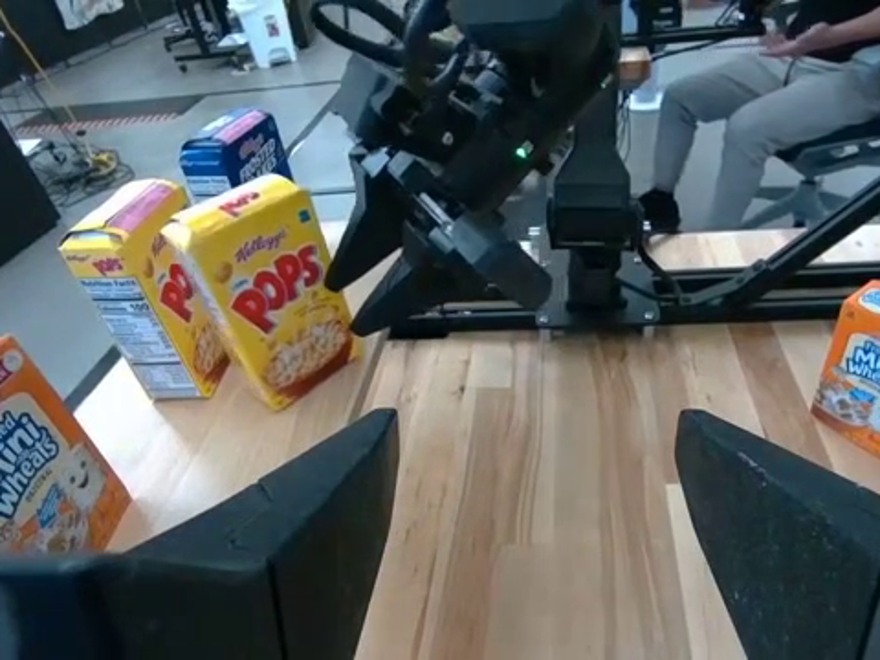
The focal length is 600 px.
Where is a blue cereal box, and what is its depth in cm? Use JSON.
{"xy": [233, 153], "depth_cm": 42.9}
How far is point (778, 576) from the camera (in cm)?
7.5
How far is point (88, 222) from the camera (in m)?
0.325
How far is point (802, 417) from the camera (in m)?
0.514
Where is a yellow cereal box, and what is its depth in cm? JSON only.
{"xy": [244, 237], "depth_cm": 32.1}
